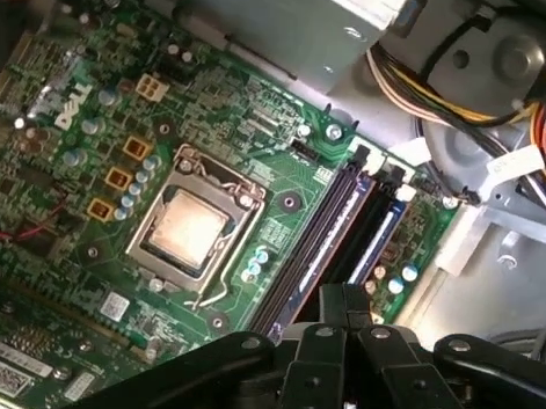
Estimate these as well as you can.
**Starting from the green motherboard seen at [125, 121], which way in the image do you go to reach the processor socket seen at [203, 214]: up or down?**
down

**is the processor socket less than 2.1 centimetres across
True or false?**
False

